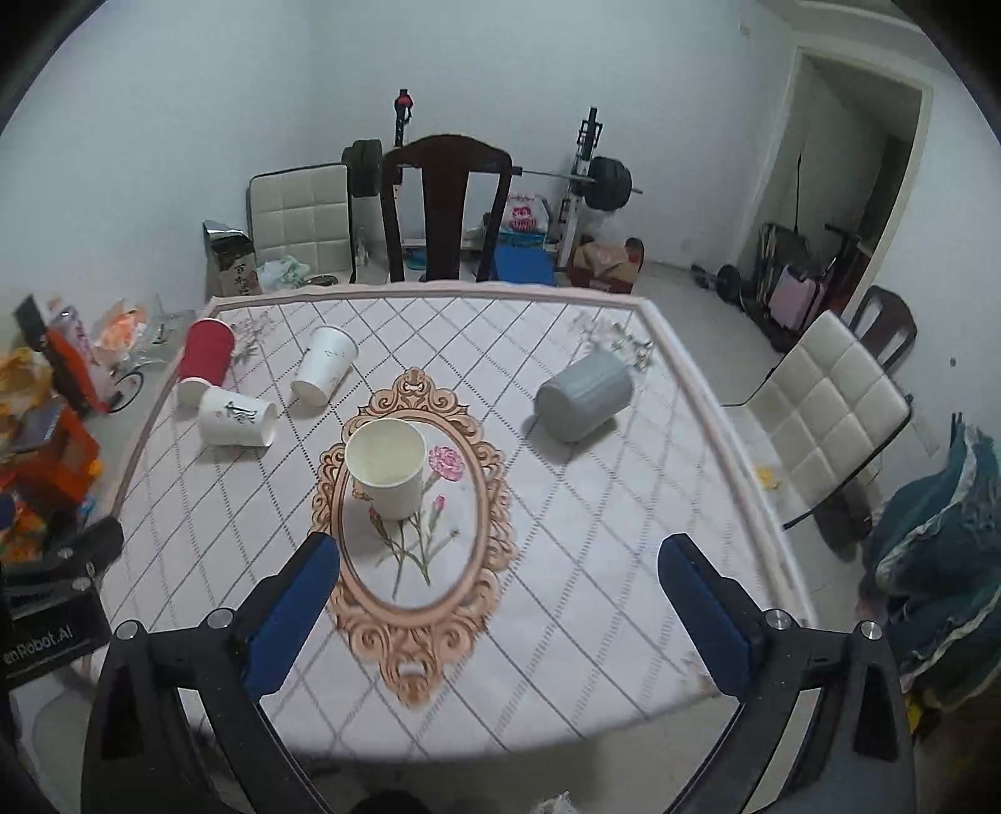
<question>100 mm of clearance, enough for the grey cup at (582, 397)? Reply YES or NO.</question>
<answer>YES.</answer>
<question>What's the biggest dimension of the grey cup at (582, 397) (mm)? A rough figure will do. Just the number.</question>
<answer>123</answer>
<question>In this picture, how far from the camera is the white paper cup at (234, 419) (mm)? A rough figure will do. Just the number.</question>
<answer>362</answer>
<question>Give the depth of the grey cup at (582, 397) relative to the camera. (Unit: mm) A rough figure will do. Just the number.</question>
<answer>414</answer>
